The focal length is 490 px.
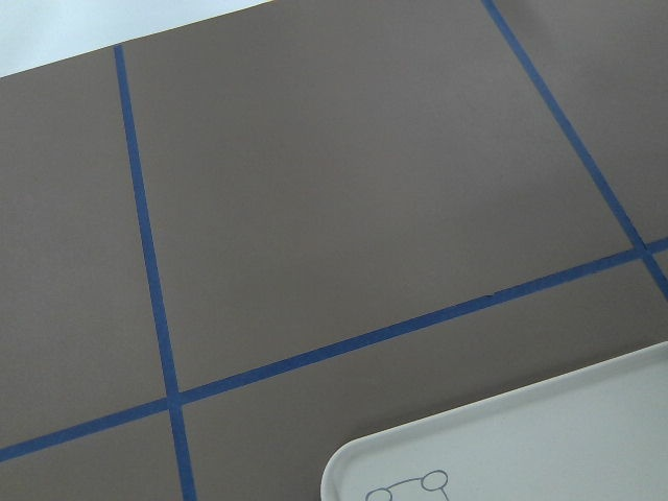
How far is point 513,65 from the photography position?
48.8 cm

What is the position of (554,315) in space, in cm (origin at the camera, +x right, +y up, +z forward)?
(17.5, -5.0, 38.6)

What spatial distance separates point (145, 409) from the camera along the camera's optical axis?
0.382 meters

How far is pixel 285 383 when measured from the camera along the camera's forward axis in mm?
382

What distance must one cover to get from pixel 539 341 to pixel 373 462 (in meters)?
0.158

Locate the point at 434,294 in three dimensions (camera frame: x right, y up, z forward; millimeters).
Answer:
(83, -34, 401)

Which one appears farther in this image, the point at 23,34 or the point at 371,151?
the point at 23,34

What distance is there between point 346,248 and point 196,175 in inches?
6.42

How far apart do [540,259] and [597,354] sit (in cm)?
8.5

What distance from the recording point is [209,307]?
411mm

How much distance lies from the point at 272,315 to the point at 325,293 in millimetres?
47

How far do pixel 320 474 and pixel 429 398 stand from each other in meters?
0.098

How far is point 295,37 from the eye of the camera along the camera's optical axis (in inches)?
20.63

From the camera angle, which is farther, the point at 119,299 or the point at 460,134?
the point at 460,134

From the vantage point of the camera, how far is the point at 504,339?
1.253ft

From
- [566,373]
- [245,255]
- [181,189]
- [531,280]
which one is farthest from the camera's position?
[181,189]

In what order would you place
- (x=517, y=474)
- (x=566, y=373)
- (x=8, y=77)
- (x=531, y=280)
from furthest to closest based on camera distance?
(x=8, y=77)
(x=531, y=280)
(x=566, y=373)
(x=517, y=474)

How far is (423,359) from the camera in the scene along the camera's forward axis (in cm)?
38.1

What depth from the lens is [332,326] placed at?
0.397m

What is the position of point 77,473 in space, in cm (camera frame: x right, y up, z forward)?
(-19.5, -16.7, 36.7)

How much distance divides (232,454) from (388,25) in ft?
1.465

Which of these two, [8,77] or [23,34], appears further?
[23,34]

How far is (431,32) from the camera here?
0.512 meters
